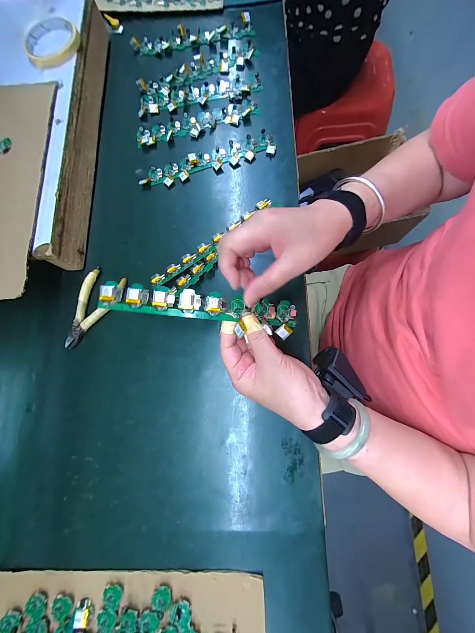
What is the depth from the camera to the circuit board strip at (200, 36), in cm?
43.5
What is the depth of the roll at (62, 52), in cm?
35.8
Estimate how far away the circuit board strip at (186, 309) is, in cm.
24.8
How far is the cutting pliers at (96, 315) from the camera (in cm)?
34.2
